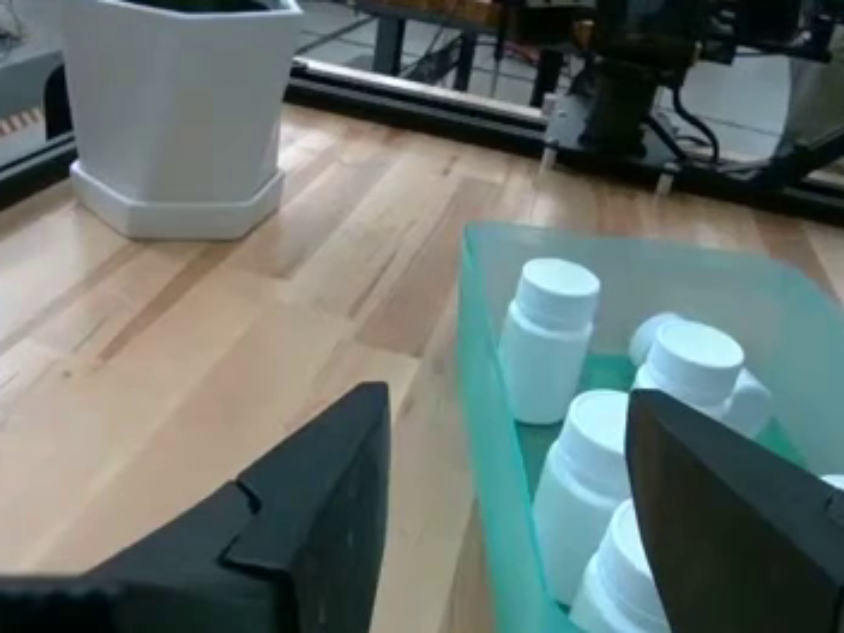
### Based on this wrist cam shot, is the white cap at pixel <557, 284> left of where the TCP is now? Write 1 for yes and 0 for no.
0

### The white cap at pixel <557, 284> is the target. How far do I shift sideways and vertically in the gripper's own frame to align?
37 mm right, then 59 mm down

